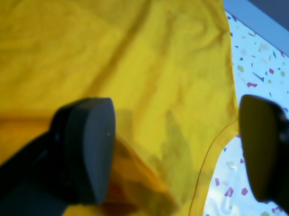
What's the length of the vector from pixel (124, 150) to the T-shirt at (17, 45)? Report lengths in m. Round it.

It comes to 0.15 m.

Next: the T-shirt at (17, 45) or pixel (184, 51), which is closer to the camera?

The T-shirt at (17, 45) sits closer.

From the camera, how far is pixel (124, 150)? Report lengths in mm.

It's about 262 mm away.

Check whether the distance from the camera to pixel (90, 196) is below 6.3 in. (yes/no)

Yes

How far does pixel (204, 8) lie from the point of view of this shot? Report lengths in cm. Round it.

The depth is 39 cm.

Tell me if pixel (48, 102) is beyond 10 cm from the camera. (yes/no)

Yes

